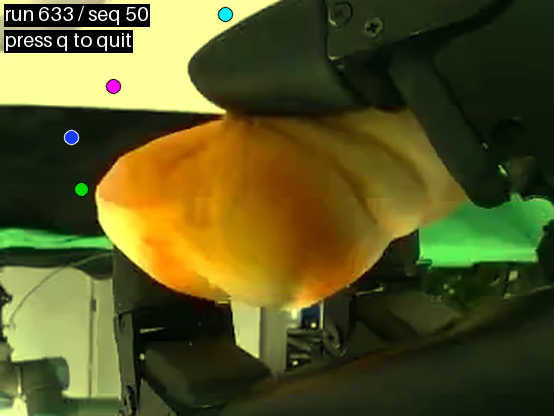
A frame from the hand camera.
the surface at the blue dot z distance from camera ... 76.6 cm.
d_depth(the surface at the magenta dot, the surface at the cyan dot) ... 12.0 cm.
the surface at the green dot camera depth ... 76.5 cm.
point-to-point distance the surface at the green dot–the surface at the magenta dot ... 36.9 cm.
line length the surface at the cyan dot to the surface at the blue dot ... 51.9 cm.
